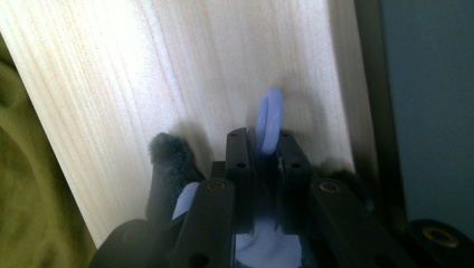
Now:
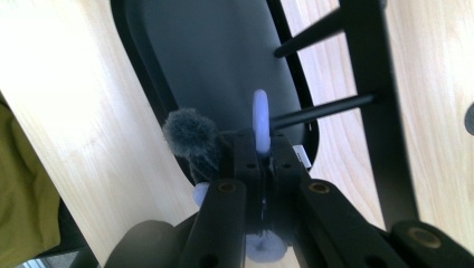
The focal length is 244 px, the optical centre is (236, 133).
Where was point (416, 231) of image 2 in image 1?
on the gripper
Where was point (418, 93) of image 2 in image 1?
out of view
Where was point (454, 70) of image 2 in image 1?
out of view
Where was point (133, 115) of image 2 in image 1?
hidden
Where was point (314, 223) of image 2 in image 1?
on the gripper
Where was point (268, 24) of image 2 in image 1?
out of view
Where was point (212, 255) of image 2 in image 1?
on the gripper
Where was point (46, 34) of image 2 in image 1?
out of view
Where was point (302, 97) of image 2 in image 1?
out of view
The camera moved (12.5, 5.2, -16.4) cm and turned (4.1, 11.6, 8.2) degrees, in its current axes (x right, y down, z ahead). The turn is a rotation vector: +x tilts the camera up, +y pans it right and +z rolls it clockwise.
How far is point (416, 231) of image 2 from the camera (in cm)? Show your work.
Same point in image 1: it moves with the camera, so can't triangulate
Estimated depth ≈ 5.5 cm
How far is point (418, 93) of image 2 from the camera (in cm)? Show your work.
Same point in image 1: out of view, so can't triangulate
Estimated depth ≈ 27.5 cm
